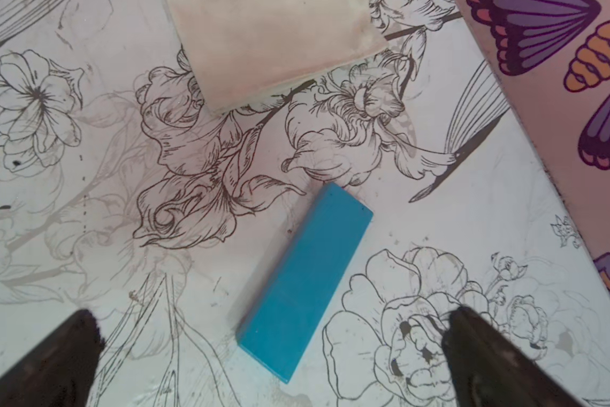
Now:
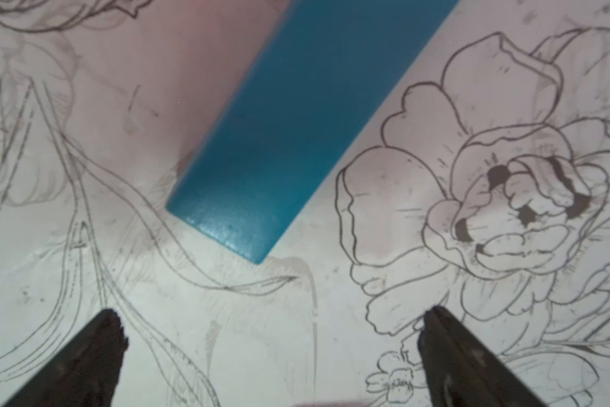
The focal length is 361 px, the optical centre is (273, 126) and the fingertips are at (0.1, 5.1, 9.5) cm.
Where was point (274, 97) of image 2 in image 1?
[294, 276]
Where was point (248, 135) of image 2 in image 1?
[282, 296]
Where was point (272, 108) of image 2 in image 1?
[293, 282]
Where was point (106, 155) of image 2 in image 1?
[196, 320]
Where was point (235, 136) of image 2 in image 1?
[277, 297]
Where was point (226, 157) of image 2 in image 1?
[269, 311]
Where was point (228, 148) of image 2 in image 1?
[273, 304]
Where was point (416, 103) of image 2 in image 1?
[356, 285]
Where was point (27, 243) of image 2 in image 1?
[132, 391]
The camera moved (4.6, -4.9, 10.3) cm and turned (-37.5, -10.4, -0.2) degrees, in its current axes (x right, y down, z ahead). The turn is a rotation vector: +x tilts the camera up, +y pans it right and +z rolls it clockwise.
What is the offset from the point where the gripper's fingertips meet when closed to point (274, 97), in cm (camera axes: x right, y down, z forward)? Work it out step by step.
In image 1: (294, 276)
Lens distortion: small
With the camera's turn undone = (294, 276) rotated by (37.5, 10.4, 0.2) degrees = (361, 30)
Disparity in x = 361 - 274 = 87 px
Pixels from centre = 361 - 273 = 88 px
Depth = (focal length * move right - pixels from centre * move ahead) / disparity = (361 * 4.6 - 88 * 10.3) / 87 = (1660.6 - 906.4) / 87 = 754.2 / 87 = 8.7 cm
Right of the camera = (x - centre x) * depth / focal length = (274 - 273) * 8.7 / 361 = 0.0 cm
Down from the camera = (y - centre y) * depth / focal length = (97 - 126) * 8.7 / 361 = -0.7 cm
From the fingertips = (right, down, depth) - fingertips = (0.0, -0.7, 8.7) - (0.1, 5.1, 9.5) = (-0.1, -5.8, -0.8) cm
Would the fingertips close on that exact spot? no
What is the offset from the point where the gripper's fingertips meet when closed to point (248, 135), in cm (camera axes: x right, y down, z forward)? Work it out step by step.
In image 1: (282, 296)
Lens distortion: small
With the camera's turn undone = (282, 296) rotated by (37.5, 10.4, 0.2) degrees = (348, 48)
Disparity in x = 348 - 248 = 100 px
Pixels from centre = 348 - 273 = 75 px
Depth = (focal length * move right - pixels from centre * move ahead) / disparity = (361 * 4.6 - 75 * 10.3) / 100 = (1660.6 - 772.5) / 100 = 888.1 / 100 = 8.9 cm
Right of the camera = (x - centre x) * depth / focal length = (248 - 273) * 8.9 / 361 = -0.6 cm
Down from the camera = (y - centre y) * depth / focal length = (135 - 126) * 8.9 / 361 = 0.2 cm
From the fingertips = (right, down, depth) - fingertips = (-0.6, 0.2, 8.9) - (0.1, 5.1, 9.5) = (-0.7, -4.9, -0.6) cm
Would the fingertips close on that exact spot? no
